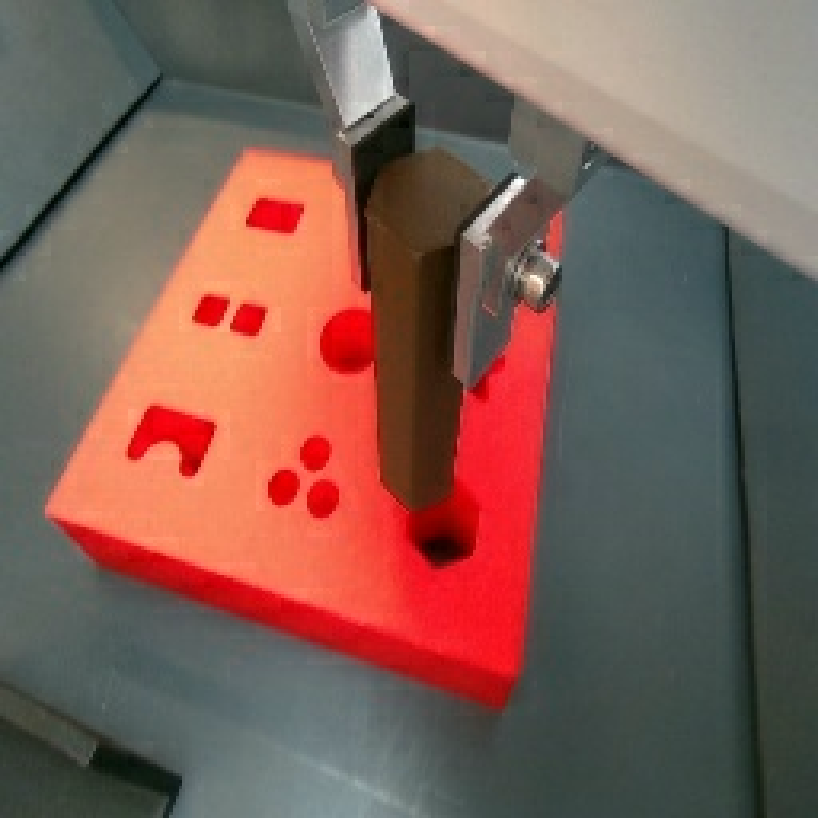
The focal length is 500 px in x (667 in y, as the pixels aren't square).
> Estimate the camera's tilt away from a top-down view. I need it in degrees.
35 degrees.
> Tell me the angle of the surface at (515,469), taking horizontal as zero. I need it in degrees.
1 degree.
